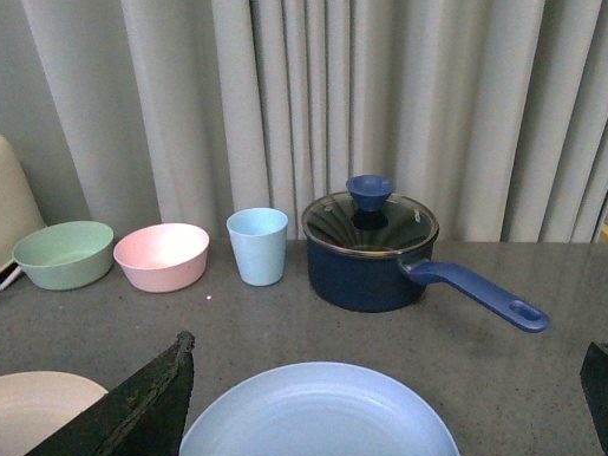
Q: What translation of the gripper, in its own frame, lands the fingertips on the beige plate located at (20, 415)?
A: Shift 297 mm left, 265 mm down and 208 mm forward.
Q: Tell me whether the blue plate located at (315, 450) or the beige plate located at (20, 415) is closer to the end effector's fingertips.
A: The blue plate, it's closer.
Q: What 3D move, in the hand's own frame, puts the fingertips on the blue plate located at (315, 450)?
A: In the gripper's frame, the offset from the fingertips to the blue plate located at (315, 450) is 33 mm left, 276 mm down and 183 mm forward.
